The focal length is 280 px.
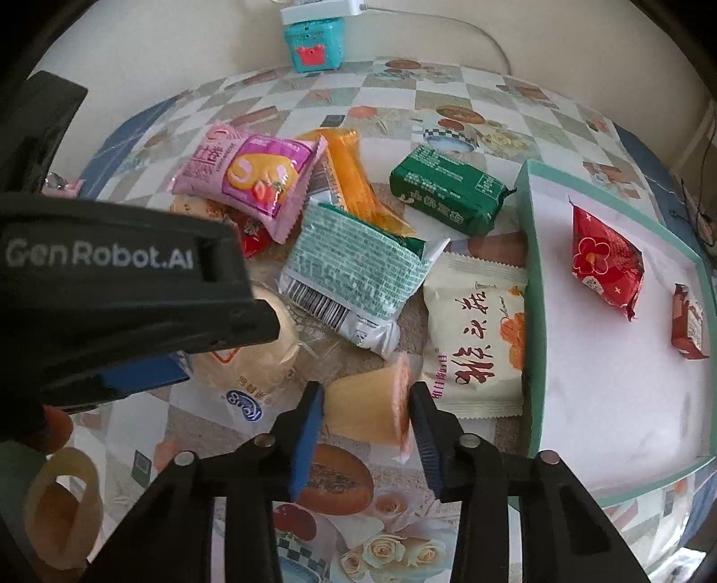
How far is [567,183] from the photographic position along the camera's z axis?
6.16 inches

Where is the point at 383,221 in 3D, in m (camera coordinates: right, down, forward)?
(0.012, -0.057, 0.159)

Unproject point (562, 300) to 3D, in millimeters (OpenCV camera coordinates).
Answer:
(130, -10, 146)

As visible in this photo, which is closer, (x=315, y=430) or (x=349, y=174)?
(x=315, y=430)

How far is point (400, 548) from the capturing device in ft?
0.353

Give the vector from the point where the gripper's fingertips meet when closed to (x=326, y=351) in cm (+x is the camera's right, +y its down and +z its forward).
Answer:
(-2.1, -1.7, 1.9)

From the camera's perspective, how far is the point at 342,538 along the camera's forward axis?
0.112 meters

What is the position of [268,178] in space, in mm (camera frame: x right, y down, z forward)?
(-50, -73, 128)

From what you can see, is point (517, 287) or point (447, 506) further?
point (517, 287)

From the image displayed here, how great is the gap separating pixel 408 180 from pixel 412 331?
0.308ft

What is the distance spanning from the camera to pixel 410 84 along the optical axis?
250 millimetres

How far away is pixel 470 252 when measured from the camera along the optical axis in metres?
0.164

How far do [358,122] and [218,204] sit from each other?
15.6cm

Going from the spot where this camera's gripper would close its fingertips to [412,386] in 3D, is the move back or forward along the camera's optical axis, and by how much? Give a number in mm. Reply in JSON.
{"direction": "back", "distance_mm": 18}

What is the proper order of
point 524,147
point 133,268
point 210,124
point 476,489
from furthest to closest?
point 210,124, point 524,147, point 476,489, point 133,268

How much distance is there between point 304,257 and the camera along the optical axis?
125mm

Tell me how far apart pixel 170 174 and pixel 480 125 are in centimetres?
33.7

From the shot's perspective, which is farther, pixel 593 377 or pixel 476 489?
pixel 593 377

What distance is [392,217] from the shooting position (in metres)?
0.165

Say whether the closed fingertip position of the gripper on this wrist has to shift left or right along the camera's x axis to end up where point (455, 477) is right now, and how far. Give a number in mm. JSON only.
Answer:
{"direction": "right", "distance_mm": 25}

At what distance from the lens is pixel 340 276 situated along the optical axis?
12.3cm

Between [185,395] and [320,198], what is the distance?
142 millimetres

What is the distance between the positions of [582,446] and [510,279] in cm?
11.6

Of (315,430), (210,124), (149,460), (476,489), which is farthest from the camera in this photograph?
(210,124)

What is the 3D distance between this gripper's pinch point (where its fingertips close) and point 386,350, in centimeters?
2.5

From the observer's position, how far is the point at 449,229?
170 mm

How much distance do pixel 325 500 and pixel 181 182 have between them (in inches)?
8.37
